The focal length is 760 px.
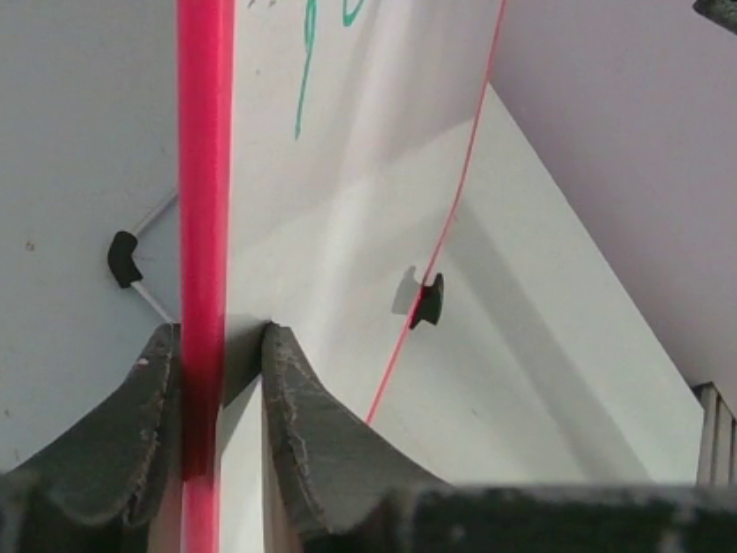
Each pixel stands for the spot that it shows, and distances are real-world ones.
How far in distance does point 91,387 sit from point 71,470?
0.23 metres

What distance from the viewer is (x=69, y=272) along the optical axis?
0.30 metres

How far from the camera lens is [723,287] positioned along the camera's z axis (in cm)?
83.1

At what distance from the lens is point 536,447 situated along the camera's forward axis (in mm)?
545

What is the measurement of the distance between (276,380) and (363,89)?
0.08 metres

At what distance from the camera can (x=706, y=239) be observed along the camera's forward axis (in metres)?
0.82

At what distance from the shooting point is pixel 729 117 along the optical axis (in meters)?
0.76

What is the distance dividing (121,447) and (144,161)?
30.3cm

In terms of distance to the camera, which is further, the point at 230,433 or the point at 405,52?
the point at 405,52

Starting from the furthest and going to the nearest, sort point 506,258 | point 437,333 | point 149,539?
point 506,258 → point 437,333 → point 149,539

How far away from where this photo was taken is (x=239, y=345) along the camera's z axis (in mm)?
129

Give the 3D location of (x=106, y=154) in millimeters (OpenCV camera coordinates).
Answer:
(-125, -58, 346)

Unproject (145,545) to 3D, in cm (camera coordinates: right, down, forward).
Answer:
(-1.9, 2.3, 6.2)

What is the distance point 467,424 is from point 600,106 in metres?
0.43

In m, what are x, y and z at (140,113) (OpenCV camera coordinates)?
(-0.117, -0.084, 0.375)

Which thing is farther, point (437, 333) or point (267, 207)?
point (437, 333)

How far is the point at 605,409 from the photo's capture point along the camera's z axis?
0.66m

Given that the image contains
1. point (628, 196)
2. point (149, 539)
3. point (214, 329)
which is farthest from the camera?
point (628, 196)

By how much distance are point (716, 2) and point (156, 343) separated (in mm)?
134

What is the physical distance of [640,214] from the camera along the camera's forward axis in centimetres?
82.8

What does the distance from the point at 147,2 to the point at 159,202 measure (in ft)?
0.45

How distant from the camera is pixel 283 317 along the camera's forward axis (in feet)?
0.50

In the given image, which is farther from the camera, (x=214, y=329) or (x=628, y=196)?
(x=628, y=196)
